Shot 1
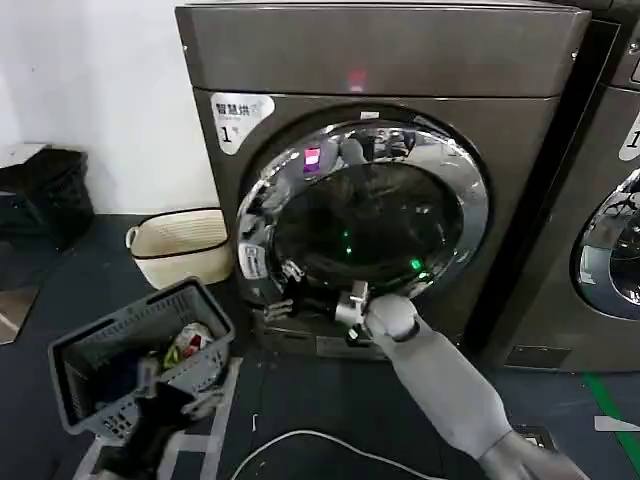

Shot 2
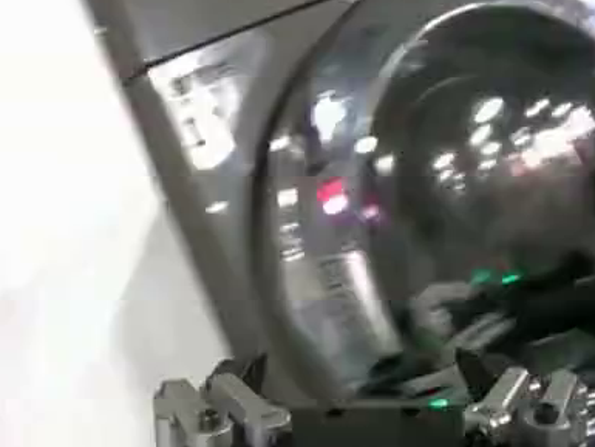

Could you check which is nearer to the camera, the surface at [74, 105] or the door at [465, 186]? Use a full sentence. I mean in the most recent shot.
Depth-wise, of the surface at [74, 105] and the door at [465, 186], the nearer is the door at [465, 186].
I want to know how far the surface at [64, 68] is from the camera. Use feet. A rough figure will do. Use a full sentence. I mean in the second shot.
The camera's distance to the surface at [64, 68] comes out to 4 feet.
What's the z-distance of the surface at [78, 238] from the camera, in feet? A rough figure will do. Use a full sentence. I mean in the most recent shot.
Relative to the camera, the surface at [78, 238] sits at a depth of 4 feet.
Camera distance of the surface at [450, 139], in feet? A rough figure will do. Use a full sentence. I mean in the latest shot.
The z-distance from the camera to the surface at [450, 139] is 2 feet.
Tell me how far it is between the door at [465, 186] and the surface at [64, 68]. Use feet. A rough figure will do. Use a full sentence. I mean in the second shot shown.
The segment joining the door at [465, 186] and the surface at [64, 68] has a length of 4 feet.
